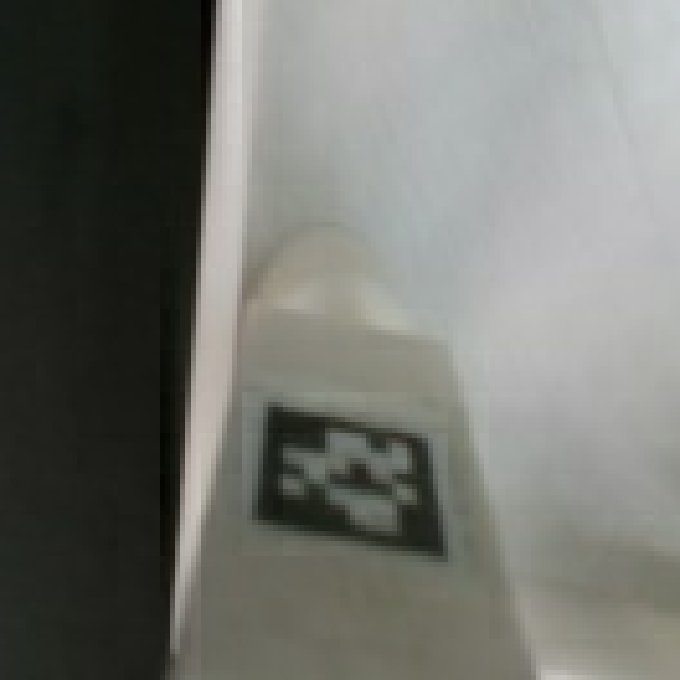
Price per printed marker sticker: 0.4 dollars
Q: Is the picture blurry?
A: Yes, the whole picture looks soft and blurry.
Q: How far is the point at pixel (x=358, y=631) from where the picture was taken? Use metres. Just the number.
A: 0.068
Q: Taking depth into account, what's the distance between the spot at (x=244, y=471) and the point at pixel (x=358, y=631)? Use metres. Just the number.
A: 0.021
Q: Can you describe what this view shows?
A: A pale grey tapered piece with a rounded tip rises from the bottom of the view, carrying a black-and-white square marker. Behind it is a blurry, pale whitish-grey surface, and a very dark area fills the left side with a light strip along its edge.
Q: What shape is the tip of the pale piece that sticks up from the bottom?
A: Rounded, like a dome
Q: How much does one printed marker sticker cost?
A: One printed marker sticker costs 0.4 dollars.
